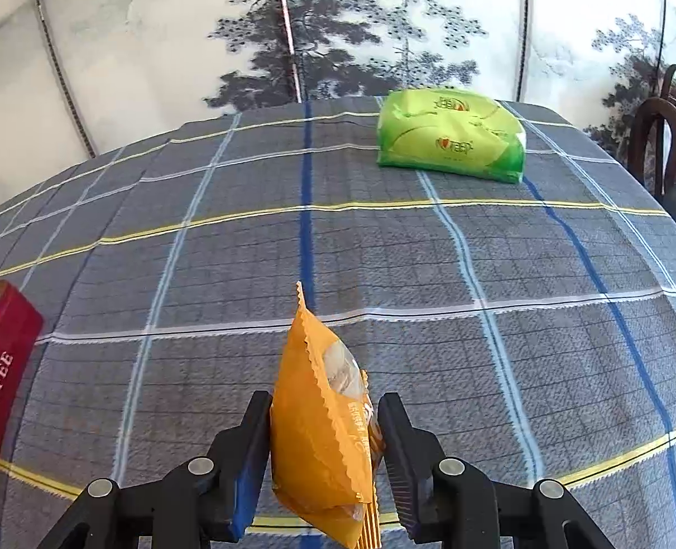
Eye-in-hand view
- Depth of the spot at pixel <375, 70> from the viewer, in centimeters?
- Looks like 57.4 cm.
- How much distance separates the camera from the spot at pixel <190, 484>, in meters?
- It's 0.062 m away.
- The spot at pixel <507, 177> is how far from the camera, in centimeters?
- About 27.8 cm.
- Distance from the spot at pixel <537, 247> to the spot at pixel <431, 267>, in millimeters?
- Best guess: 89 mm.
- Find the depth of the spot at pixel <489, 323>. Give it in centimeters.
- I'd say 18.2 cm.
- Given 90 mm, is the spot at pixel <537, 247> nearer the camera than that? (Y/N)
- N
